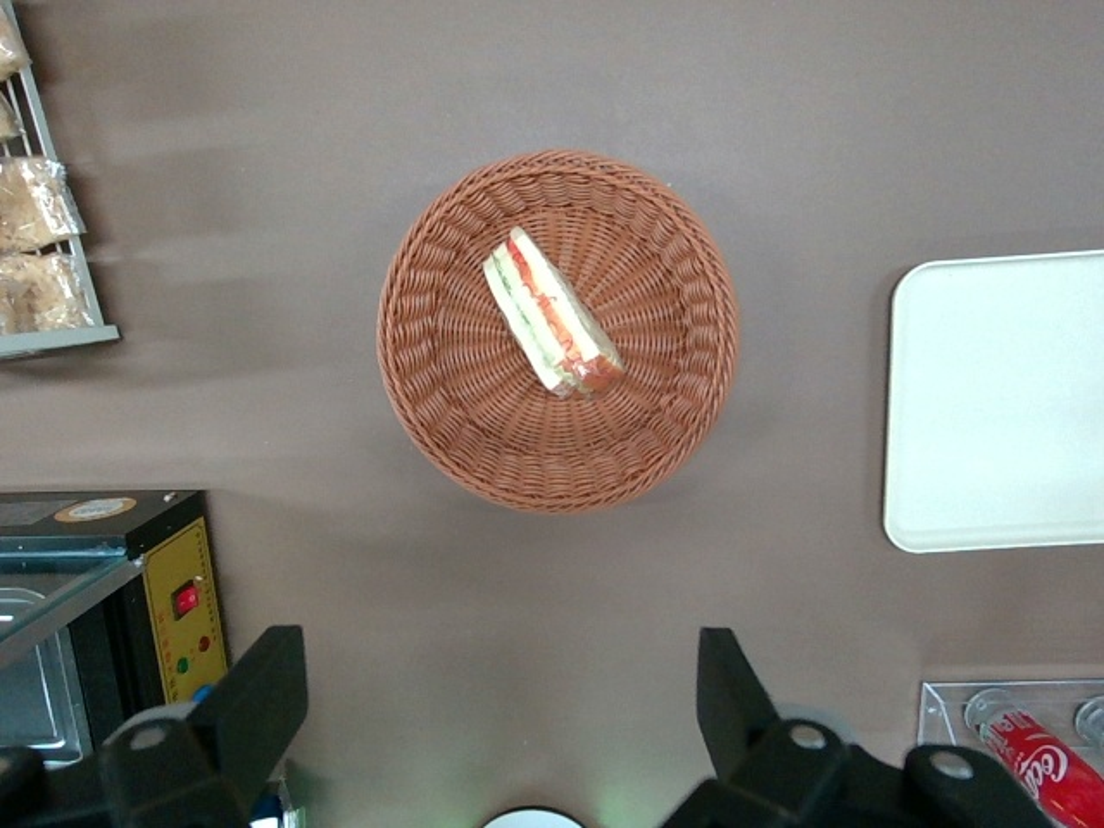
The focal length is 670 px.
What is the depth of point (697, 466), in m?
0.619
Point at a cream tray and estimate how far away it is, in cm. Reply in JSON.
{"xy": [1001, 397], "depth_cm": 59.5}
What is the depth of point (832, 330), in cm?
58.9
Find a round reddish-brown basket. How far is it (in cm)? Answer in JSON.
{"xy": [449, 414], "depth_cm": 59.4}
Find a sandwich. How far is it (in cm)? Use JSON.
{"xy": [549, 314], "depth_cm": 49.2}
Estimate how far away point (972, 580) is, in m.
0.635
